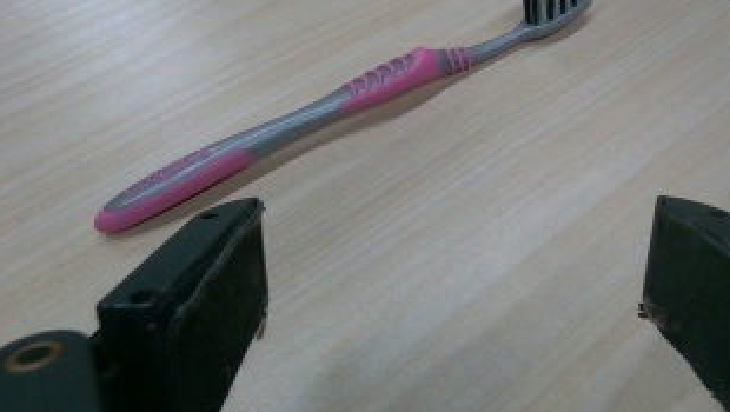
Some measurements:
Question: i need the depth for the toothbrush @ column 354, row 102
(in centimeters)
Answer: 16.5 cm

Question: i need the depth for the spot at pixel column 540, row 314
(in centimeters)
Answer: 13.2 cm

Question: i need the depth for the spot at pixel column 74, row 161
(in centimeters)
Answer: 17.7 cm

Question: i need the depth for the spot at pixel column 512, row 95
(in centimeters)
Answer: 17.2 cm

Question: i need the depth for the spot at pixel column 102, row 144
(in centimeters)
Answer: 17.9 cm

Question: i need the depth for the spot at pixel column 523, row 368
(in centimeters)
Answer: 12.6 cm

